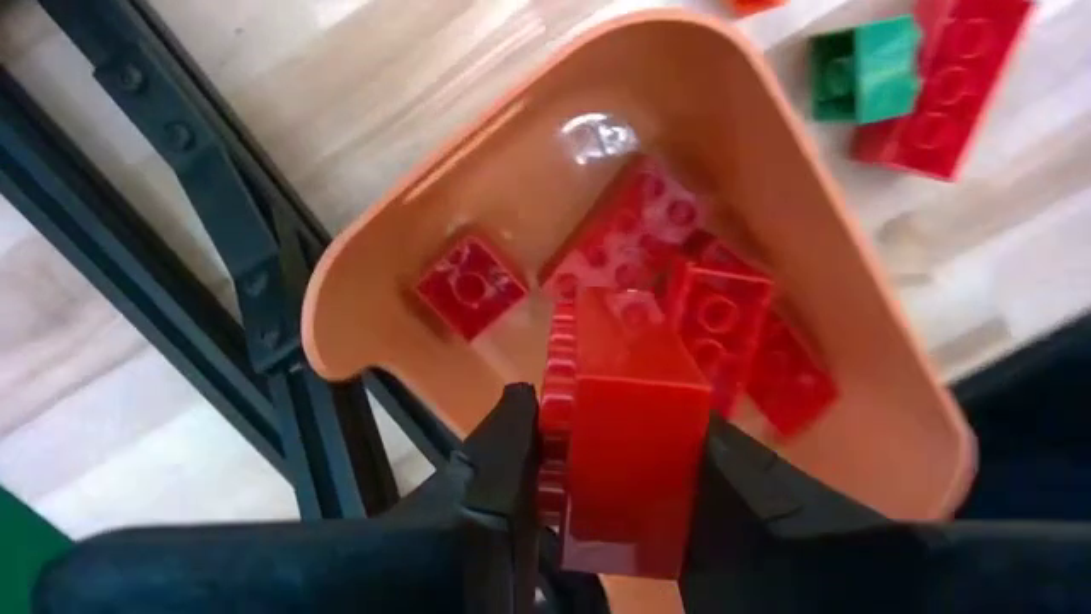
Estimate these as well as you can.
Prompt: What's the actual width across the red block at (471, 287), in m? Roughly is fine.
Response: 0.03

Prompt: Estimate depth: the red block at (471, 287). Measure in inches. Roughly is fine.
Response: 8

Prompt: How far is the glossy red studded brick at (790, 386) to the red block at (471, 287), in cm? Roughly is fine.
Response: 14

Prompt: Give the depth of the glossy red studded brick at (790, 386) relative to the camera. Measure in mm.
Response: 240

